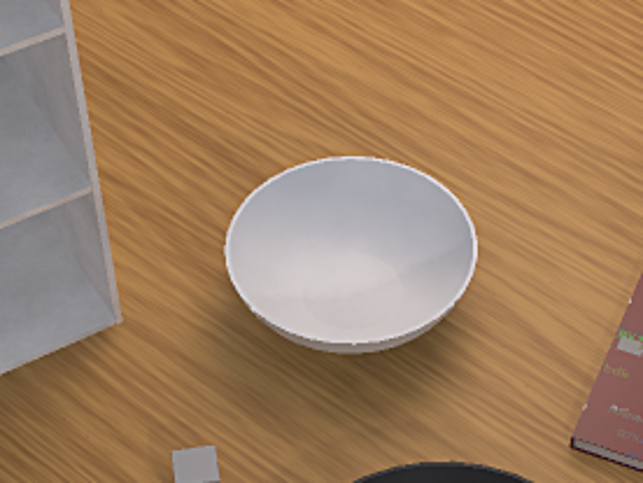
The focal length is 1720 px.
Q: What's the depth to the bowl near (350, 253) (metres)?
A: 1.35 m
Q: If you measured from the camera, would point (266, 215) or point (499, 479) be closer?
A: point (499, 479)
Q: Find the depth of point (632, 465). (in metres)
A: 1.21 m
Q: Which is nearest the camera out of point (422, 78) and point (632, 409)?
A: point (632, 409)
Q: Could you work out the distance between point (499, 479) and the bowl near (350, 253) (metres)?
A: 0.26 m
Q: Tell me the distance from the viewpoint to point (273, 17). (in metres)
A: 1.55 m
